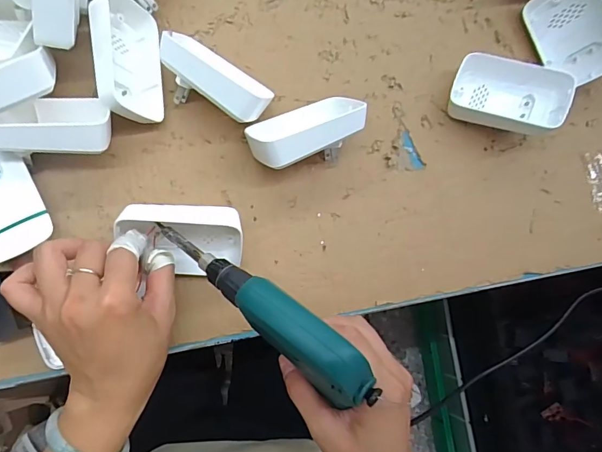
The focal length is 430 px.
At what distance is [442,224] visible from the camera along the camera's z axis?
16.39 inches

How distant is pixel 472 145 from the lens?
17.23 inches

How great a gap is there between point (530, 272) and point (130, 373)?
0.37 metres

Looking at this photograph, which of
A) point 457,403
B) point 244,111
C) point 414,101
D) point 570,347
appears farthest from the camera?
point 457,403

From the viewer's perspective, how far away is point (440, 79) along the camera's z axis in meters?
0.44

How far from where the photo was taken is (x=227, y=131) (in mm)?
383

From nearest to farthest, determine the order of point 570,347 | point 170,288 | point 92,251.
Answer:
point 92,251
point 170,288
point 570,347

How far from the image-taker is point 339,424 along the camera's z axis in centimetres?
28.4

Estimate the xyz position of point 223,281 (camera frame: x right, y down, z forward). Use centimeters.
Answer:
(-5.2, 3.7, 27.6)

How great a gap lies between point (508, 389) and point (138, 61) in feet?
3.05

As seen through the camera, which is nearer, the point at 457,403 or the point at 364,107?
the point at 364,107

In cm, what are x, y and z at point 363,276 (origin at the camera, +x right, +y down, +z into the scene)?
(5.4, 4.6, 38.2)

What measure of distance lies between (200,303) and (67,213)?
5.25 inches

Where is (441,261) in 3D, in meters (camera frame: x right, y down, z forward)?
(0.128, 0.034, 0.406)

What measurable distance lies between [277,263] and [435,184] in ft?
0.56

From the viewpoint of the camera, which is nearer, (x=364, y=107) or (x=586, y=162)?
(x=364, y=107)

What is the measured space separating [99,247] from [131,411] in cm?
11.4

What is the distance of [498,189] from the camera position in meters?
0.43

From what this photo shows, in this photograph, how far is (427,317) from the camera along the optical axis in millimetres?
1096

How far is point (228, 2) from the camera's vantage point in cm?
40.8

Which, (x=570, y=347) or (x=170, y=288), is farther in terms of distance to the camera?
(x=570, y=347)

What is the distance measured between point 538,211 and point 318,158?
0.22 m

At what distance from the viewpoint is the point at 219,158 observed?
0.38 metres
